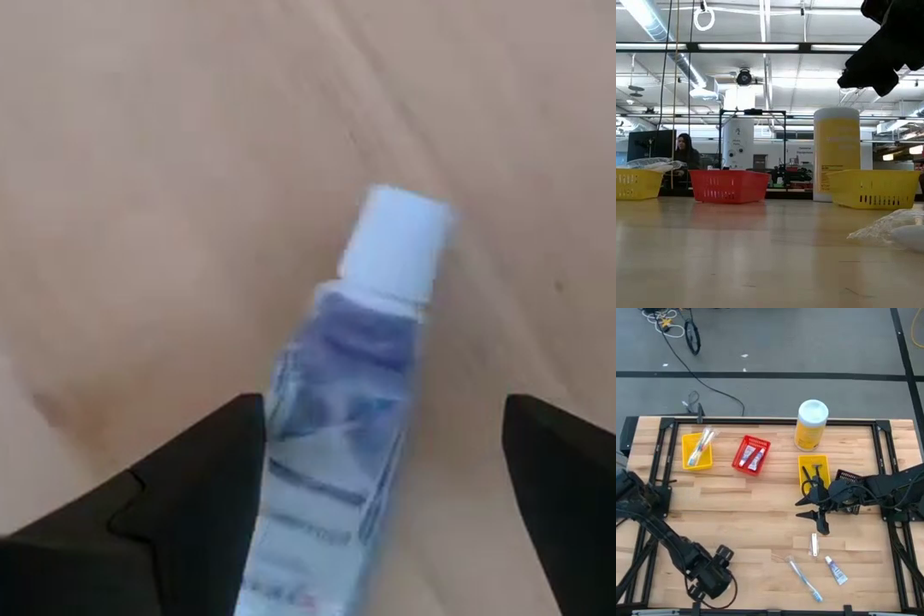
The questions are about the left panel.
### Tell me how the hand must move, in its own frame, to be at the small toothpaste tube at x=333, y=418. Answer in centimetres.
Left 1.0 centimeters / up 0.2 centimeters / back 0.0 centimeters

